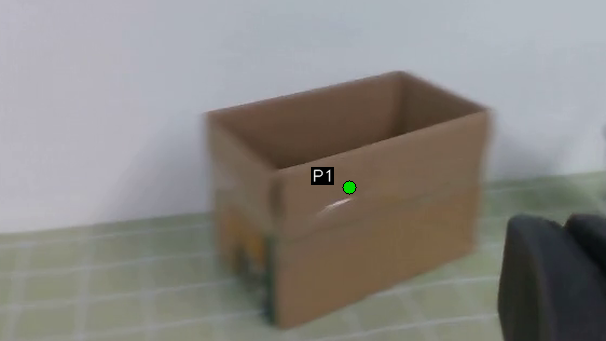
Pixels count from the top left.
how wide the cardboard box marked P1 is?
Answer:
I'd say 220 millimetres.
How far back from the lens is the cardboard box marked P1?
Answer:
I'd say 438 millimetres.
